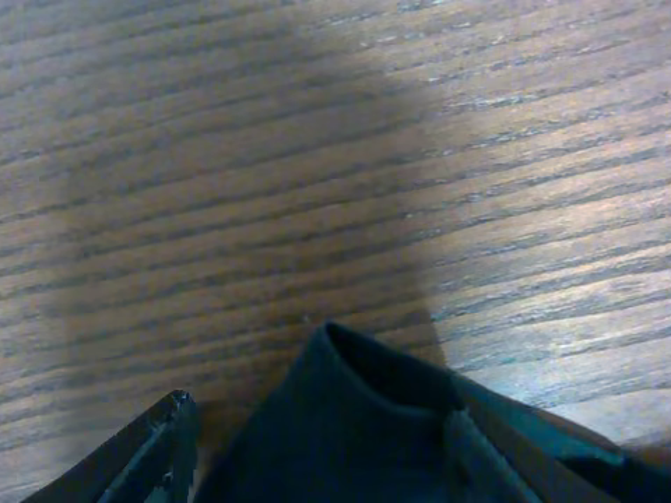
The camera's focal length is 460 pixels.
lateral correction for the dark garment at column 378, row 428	Right
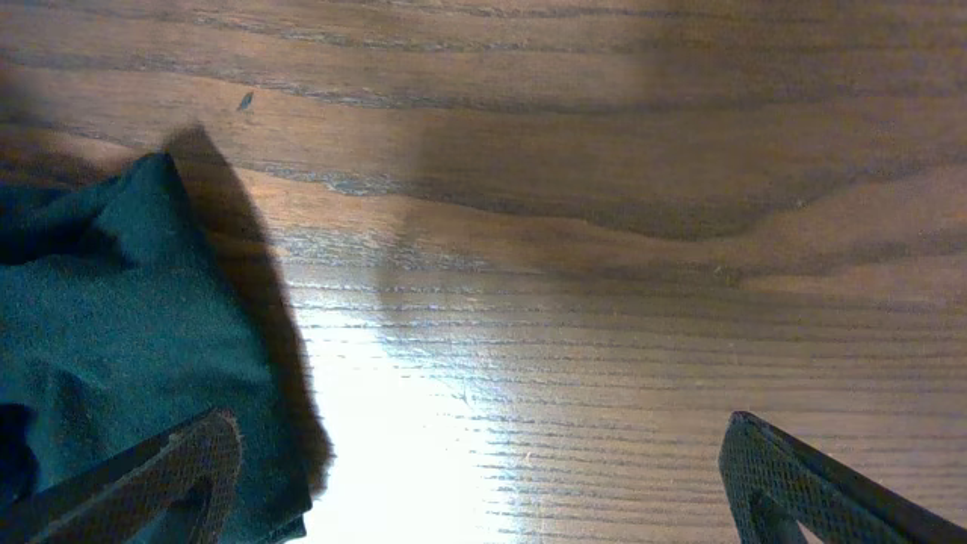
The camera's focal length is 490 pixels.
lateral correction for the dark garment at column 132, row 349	Left
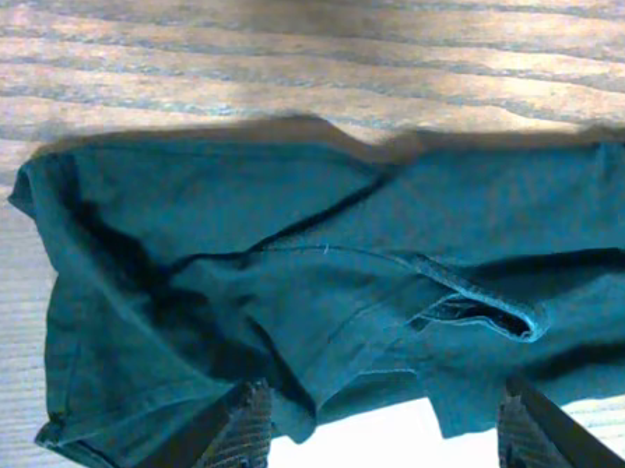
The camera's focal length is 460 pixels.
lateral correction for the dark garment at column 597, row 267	Right
